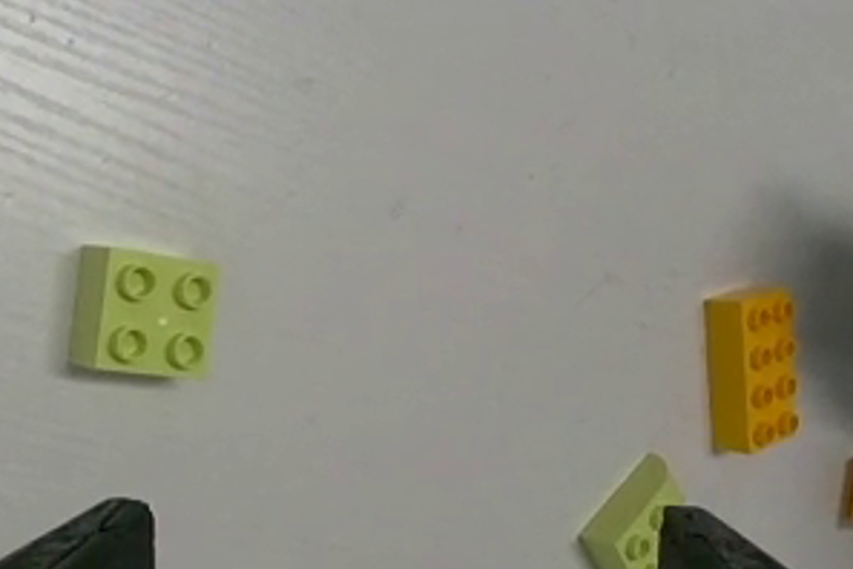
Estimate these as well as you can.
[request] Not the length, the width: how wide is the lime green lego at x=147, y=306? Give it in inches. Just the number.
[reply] 1.4
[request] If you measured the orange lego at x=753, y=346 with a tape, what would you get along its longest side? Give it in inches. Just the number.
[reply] 2.5
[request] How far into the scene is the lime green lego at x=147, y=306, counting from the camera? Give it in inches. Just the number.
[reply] 11.5
